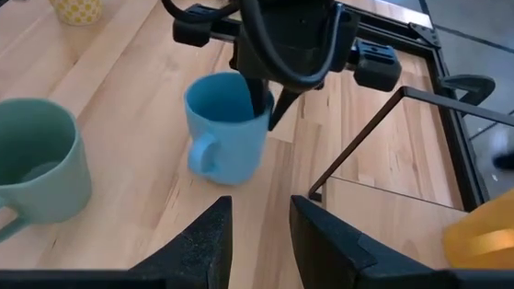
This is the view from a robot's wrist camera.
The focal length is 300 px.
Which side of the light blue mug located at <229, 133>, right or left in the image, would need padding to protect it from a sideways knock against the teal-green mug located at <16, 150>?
left

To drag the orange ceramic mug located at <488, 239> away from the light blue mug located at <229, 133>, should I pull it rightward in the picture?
yes

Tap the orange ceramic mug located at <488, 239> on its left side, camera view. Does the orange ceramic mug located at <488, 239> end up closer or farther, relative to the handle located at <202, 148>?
farther

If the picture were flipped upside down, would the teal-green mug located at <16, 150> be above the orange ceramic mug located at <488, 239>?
no

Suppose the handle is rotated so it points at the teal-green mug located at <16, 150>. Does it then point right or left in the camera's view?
left

